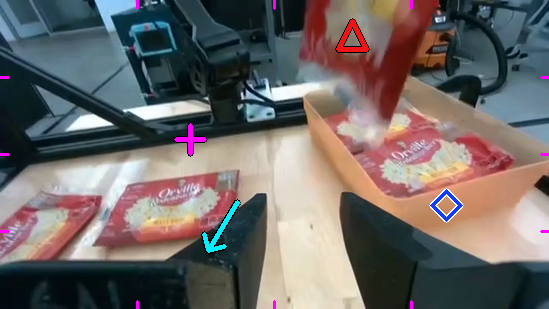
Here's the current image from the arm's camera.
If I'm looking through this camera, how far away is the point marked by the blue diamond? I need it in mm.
about 256 mm
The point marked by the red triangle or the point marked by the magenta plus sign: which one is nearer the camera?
the point marked by the red triangle
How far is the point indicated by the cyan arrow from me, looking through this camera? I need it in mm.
about 61 mm
